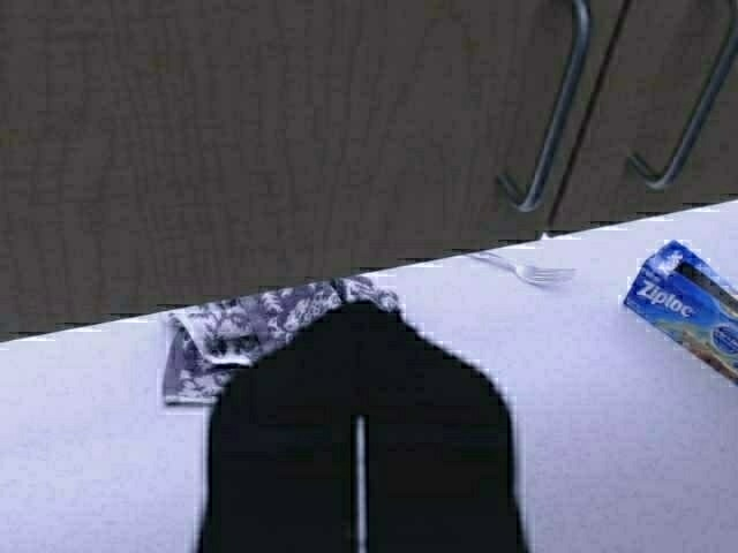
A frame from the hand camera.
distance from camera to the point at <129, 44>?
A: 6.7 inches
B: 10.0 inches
B
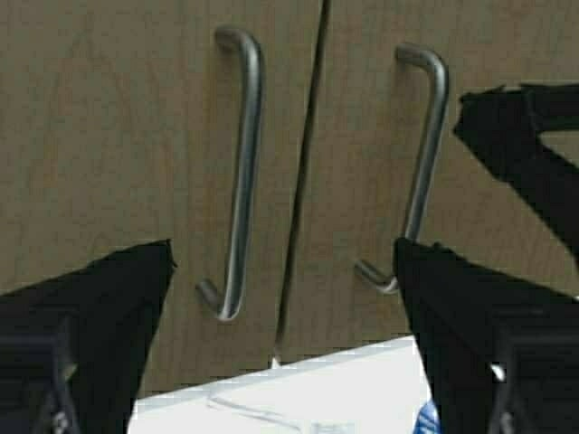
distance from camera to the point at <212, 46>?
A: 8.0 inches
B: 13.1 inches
A
